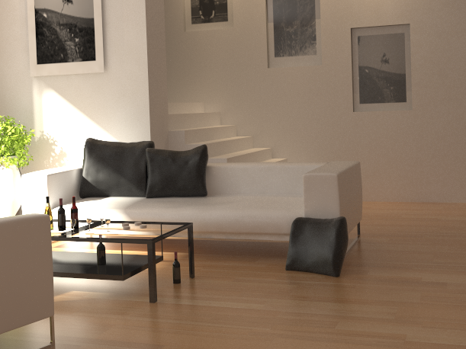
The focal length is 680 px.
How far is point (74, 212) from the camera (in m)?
5.119
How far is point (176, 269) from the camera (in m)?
5.042
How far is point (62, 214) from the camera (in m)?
5.050
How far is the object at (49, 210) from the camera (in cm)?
511.0
